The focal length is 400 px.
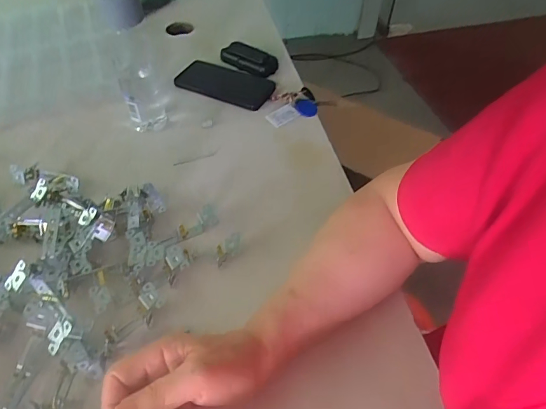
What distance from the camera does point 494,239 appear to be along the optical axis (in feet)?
0.92

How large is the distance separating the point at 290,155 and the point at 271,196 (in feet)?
0.23

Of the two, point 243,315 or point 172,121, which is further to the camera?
point 172,121

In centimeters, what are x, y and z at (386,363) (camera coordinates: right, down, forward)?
(10.8, 15.3, 39.3)

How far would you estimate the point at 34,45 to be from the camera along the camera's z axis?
69.4cm

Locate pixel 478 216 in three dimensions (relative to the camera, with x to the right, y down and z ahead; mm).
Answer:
(148, 9, 303)

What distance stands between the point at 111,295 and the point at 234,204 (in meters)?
0.21

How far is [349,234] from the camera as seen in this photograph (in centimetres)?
41.1

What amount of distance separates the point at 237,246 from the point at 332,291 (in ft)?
0.41

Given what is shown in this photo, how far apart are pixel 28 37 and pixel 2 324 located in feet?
1.96

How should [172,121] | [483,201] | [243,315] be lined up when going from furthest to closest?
[172,121], [243,315], [483,201]

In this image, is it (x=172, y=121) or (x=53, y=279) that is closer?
(x=53, y=279)

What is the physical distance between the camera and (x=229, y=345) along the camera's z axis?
1.047 ft

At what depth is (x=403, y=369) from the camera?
0.40 m

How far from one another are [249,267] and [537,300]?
0.27 meters

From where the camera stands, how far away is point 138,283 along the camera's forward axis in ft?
1.39

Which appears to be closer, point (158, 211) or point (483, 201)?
point (483, 201)

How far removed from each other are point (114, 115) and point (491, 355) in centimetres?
57.0

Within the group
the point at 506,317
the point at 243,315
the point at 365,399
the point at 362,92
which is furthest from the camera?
the point at 362,92

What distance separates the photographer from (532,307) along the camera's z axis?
241 millimetres

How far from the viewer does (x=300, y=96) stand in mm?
659

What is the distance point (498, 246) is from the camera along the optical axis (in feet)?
0.90

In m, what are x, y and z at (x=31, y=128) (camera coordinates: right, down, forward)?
(-0.368, -0.116, 0.577)
